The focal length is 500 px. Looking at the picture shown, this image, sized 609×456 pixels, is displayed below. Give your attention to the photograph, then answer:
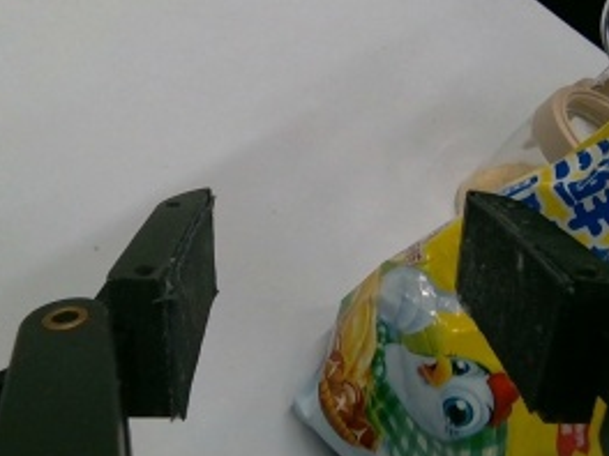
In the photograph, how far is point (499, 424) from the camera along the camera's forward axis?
0.156 metres

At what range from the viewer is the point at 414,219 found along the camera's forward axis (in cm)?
32.3

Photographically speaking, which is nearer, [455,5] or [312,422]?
[312,422]

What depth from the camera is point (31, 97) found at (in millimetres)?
269

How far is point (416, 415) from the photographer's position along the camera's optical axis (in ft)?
0.590

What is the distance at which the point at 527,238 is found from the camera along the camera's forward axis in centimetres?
8.4

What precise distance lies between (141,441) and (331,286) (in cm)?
12.2

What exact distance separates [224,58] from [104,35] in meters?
0.078

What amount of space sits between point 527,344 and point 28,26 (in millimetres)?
326

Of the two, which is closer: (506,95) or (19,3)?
(19,3)

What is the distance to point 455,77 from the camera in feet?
1.409

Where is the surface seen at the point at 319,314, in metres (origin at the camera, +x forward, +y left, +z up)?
(0.263, -0.008, -0.045)

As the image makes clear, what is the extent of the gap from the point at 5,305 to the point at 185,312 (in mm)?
168

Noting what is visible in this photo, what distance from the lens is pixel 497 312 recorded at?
91mm

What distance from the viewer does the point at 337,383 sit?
0.206 m

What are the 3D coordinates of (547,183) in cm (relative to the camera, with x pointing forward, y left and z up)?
(17.0, -8.2, 1.5)

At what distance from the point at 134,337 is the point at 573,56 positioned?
583 mm

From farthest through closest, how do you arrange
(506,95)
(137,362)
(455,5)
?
(455,5) > (506,95) > (137,362)

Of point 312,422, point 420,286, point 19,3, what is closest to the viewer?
point 420,286

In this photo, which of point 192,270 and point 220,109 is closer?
point 192,270

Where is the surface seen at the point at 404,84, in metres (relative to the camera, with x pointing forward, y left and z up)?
(0.398, -0.079, 0.114)

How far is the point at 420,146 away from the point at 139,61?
0.661ft

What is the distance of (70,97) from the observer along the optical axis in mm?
278
